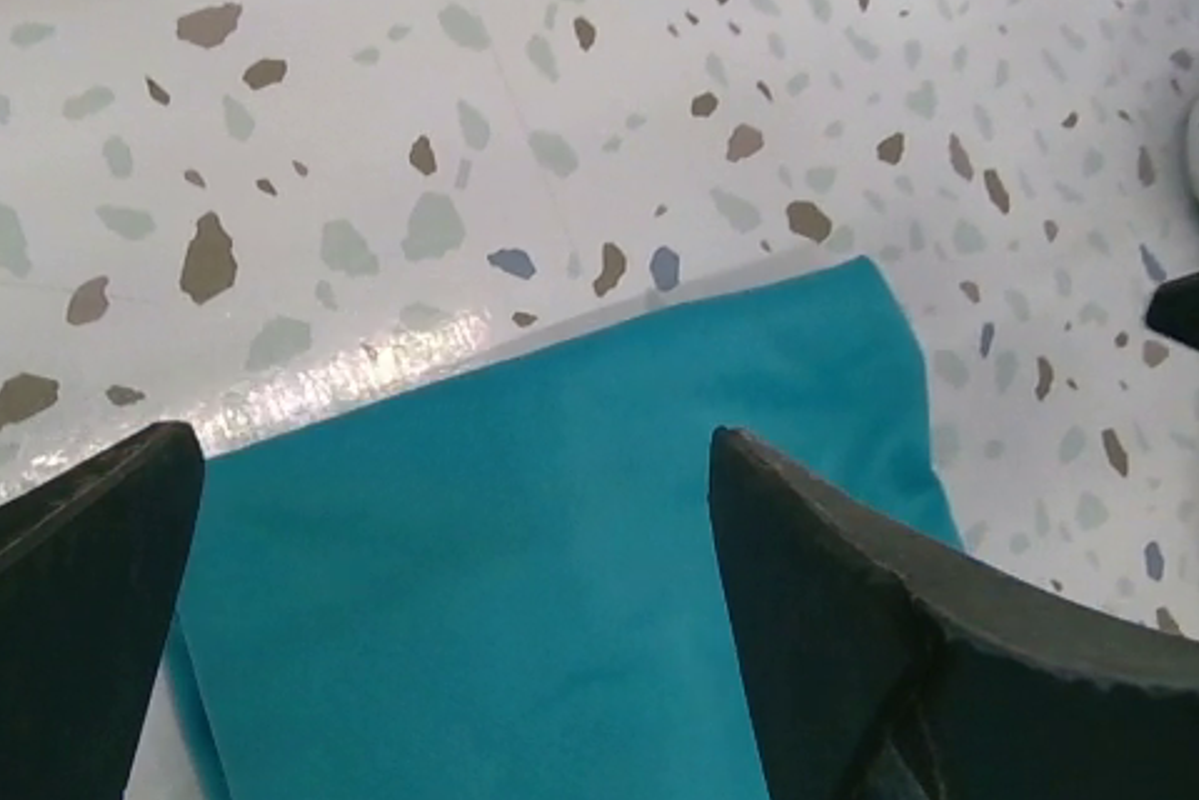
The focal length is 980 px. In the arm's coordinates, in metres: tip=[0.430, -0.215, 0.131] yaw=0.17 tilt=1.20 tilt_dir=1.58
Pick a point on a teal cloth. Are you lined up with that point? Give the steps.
Teal cloth: pixel (458, 666)
Where the gripper would land if lowered straight down: (292, 514)
Offset right in the picture ≈ 0.046 m
Offset up in the picture ≈ -0.036 m
Picture right, in the arm's axes = (cos(yaw), sin(yaw)) = (cos(0.17), sin(0.17)) = (0.986, 0.169)
Picture up, in the arm's axes = (-sin(yaw), cos(yaw)) = (-0.169, 0.986)
Move = offset right × picture right + offset up × picture up = 0.046 × (0.986, 0.169) + (-0.036) × (-0.169, 0.986) = (0.051, -0.028) m
New position = tip + move = (0.430, -0.215) + (0.051, -0.028) = (0.481, -0.243) m
Length of the move = √(0.051² + (-0.028)²) = 0.058 m
Lined up (within 0.02 m)? 0.058 ≥ 0.02, so no
